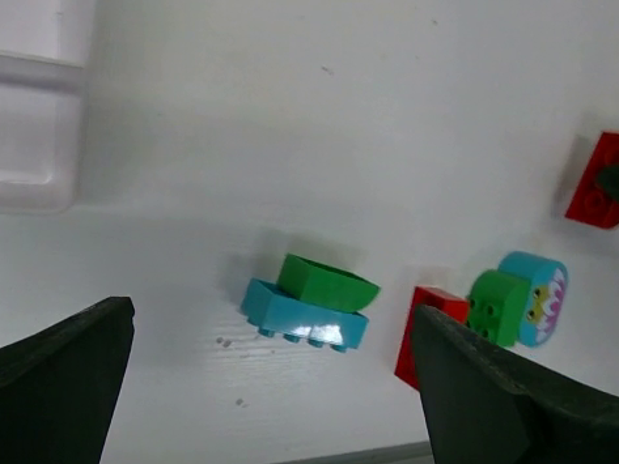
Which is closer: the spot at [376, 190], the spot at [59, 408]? spot at [59, 408]
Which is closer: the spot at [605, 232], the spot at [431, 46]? spot at [431, 46]
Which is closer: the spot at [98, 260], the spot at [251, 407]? spot at [98, 260]
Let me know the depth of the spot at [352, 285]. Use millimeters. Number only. 281
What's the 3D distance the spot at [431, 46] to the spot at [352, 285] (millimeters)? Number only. 151
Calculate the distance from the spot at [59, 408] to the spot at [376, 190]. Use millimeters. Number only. 239
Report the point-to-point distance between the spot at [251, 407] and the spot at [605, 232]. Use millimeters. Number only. 317
